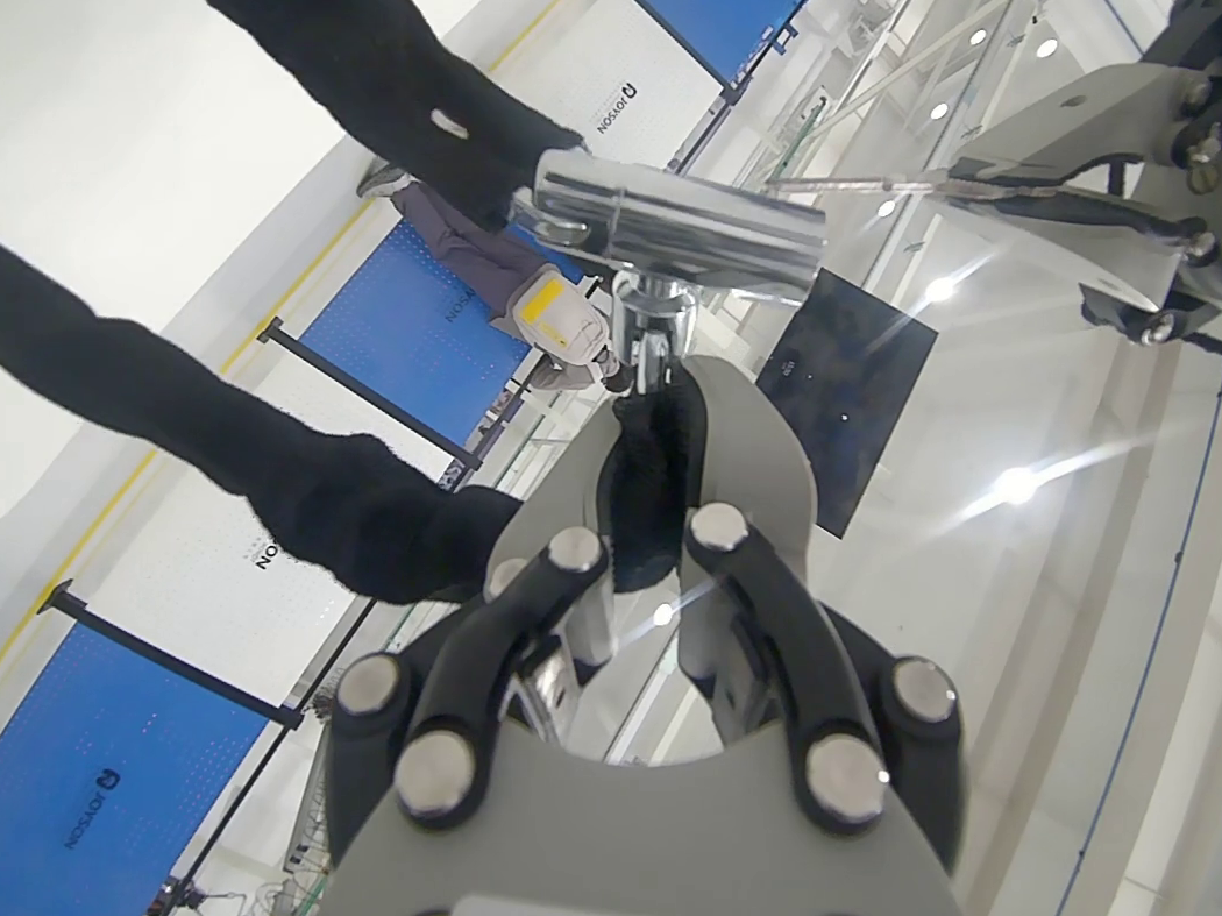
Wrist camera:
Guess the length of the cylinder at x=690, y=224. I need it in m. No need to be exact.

0.05 m

